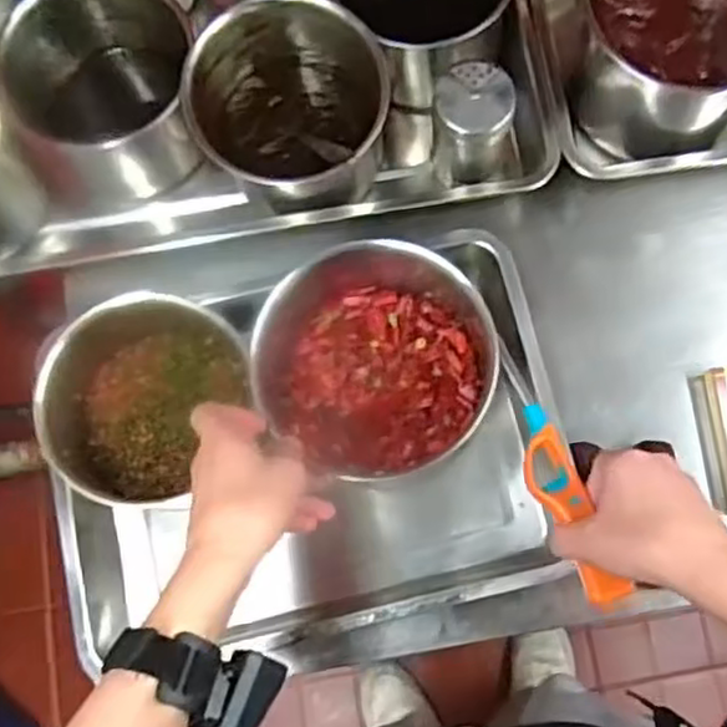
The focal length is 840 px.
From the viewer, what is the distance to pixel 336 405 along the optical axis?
0.701 meters

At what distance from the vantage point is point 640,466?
0.522 meters

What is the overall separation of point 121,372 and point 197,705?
353mm

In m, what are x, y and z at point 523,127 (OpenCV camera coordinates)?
(0.142, -0.204, 0.742)

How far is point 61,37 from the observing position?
2.416 ft

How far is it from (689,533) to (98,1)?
23.66 inches

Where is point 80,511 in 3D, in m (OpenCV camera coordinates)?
(-0.219, 0.117, 0.664)

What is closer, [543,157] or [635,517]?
[635,517]

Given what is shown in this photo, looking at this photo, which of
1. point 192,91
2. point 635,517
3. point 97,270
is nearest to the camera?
point 635,517

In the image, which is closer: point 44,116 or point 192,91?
point 192,91

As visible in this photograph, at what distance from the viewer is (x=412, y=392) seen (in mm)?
682

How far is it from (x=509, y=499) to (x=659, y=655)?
2.800 ft

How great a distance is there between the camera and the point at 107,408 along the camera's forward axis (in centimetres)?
69.5

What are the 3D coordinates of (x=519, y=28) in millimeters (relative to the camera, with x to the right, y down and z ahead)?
(138, -289, 745)

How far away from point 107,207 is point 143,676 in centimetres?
53.3

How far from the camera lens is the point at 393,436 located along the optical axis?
0.685 metres

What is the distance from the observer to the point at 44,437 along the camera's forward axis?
2.064 ft

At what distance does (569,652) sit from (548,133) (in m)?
0.955

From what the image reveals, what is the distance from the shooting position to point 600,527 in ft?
1.666

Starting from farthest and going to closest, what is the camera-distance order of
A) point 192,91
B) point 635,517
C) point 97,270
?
point 97,270
point 192,91
point 635,517

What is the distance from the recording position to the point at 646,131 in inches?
28.55

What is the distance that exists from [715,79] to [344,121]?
1.027ft

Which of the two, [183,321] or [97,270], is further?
[97,270]
